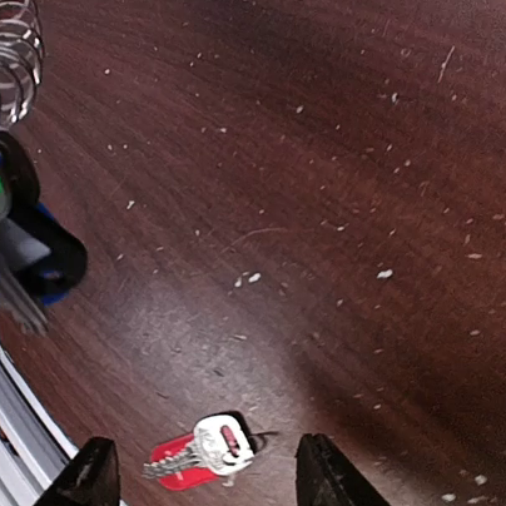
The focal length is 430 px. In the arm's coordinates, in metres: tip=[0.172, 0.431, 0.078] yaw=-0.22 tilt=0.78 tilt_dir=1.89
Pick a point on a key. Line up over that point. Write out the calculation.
Key: at (201, 452)
Going straight down, the gripper lands at: (284, 410)
Error right in the image ≈ -0.035 m
Error up in the image ≈ -0.020 m
Image right, in the arm's axes = (cos(yaw), sin(yaw)) = (cos(-0.22), sin(-0.22)) = (0.976, -0.218)
Image up, in the arm's axes = (-sin(yaw), cos(yaw)) = (0.218, 0.976)
Move = error right × image right + error up × image up = -0.035 × (0.976, -0.218) + (-0.020) × (0.218, 0.976) = (-0.039, -0.012) m
New position = tip + move = (0.172, 0.431) + (-0.039, -0.012) = (0.133, 0.419) m
Distance to move = √((-0.039)² + (-0.012)²) = 0.041 m
Lined up to begin with (within 0.02 m)? 0.041 ≥ 0.02, so no
